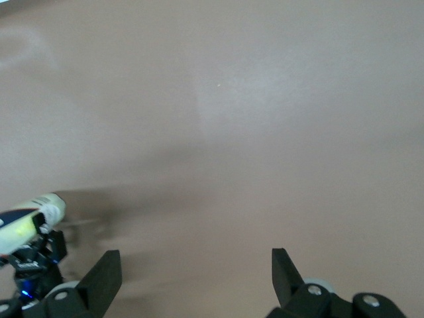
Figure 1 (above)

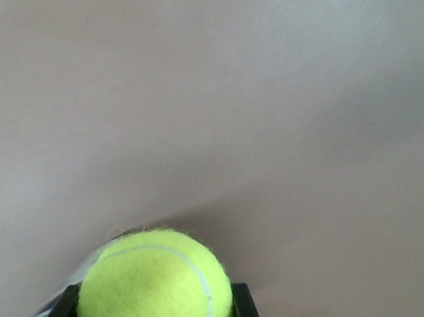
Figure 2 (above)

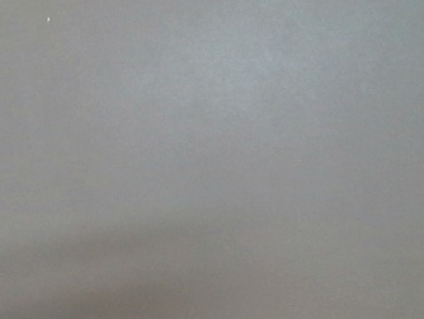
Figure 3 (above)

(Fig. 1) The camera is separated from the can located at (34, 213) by 488 millimeters.
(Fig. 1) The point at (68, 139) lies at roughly 568 millimeters from the camera.
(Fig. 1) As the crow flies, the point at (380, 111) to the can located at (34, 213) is 749 millimeters.
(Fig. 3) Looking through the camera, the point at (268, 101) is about 667 millimeters away.
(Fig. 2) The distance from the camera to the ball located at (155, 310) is 117 millimeters.
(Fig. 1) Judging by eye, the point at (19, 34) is 532 millimeters from the camera.
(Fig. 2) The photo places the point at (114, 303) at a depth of 118 millimeters.
